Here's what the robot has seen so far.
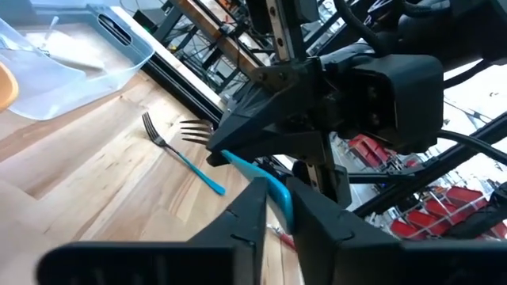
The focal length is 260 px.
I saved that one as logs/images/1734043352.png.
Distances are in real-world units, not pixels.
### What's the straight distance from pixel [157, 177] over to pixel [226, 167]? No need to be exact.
approximately 7 inches

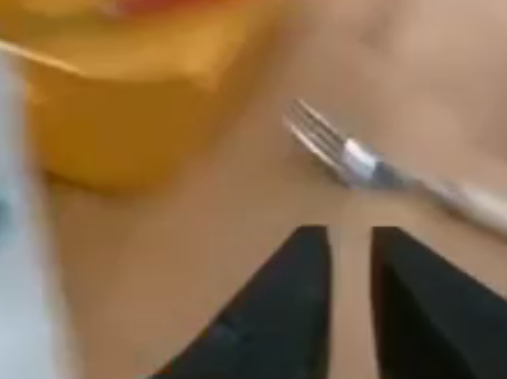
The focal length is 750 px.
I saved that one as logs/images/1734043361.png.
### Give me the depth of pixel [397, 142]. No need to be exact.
approximately 14 inches

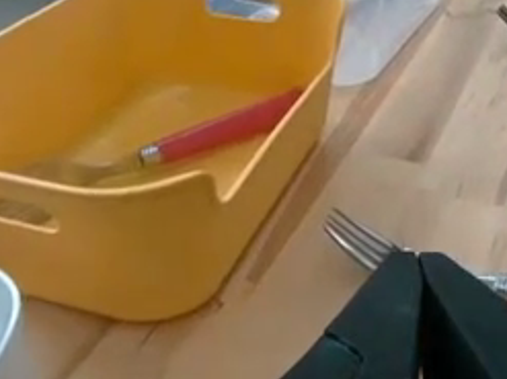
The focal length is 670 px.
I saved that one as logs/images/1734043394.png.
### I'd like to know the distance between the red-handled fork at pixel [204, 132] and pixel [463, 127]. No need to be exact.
approximately 6 inches

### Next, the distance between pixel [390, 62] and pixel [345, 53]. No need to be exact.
approximately 2 inches

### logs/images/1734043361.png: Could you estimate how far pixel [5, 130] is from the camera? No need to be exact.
approximately 9 inches

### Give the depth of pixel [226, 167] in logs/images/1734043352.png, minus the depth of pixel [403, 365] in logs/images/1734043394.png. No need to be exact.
17 inches

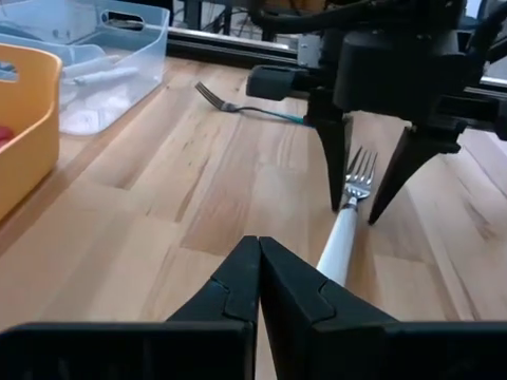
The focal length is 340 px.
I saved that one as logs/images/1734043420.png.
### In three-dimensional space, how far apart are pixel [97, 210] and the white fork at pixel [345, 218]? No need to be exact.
approximately 7 inches

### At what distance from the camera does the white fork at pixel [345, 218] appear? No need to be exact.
approximately 10 inches

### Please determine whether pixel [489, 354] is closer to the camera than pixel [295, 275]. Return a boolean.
true

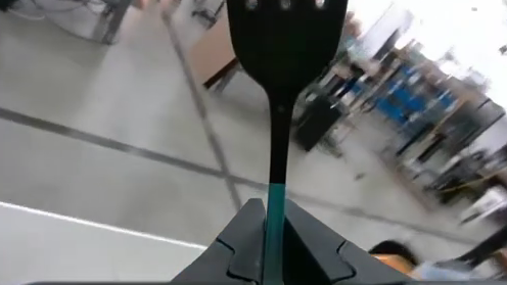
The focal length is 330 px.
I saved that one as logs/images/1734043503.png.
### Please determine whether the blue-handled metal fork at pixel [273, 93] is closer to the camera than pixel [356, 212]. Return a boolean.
true

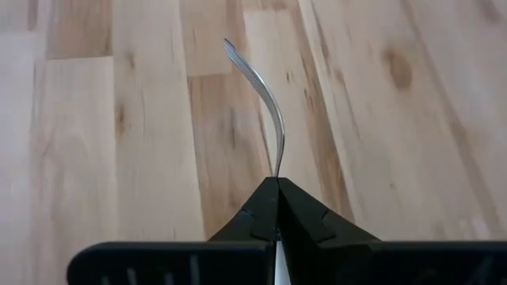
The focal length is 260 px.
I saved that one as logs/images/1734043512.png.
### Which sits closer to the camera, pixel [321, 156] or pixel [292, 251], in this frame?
pixel [292, 251]

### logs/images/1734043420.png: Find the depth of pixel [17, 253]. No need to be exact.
approximately 7 inches

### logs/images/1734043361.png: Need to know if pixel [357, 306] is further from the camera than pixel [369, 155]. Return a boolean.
false

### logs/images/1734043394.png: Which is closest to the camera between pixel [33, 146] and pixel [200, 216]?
pixel [200, 216]

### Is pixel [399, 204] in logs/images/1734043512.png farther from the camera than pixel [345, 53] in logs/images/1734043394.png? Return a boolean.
false

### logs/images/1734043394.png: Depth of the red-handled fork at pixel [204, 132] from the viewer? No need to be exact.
approximately 14 inches

